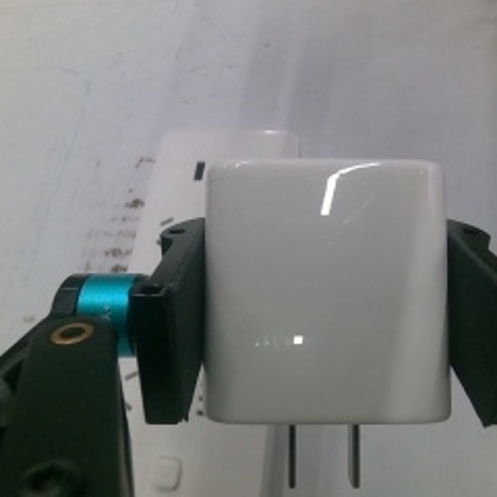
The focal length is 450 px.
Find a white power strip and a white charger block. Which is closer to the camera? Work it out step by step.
White power strip: at (201, 458), depth ~ 20.0 cm
White charger block: at (326, 237), depth ~ 8.9 cm
Comparison: 8.9 < 20.0
Closer: white charger block
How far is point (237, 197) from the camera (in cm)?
9.1
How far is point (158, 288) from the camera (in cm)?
7.6
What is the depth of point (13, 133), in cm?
32.9
